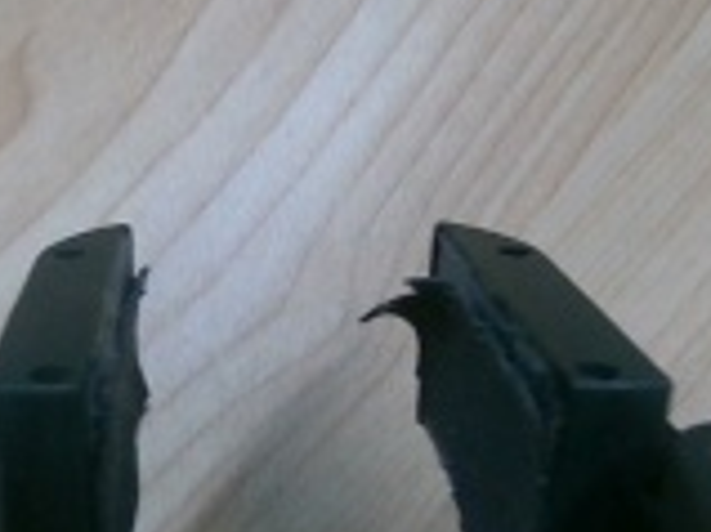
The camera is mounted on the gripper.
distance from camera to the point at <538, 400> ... 8.0 cm
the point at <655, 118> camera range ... 15.8 cm
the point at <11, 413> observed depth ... 7.2 cm
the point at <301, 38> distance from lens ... 16.5 cm
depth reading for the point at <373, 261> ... 14.3 cm
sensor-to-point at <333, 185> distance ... 15.0 cm
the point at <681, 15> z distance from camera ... 17.0 cm
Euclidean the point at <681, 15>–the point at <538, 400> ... 11.0 cm
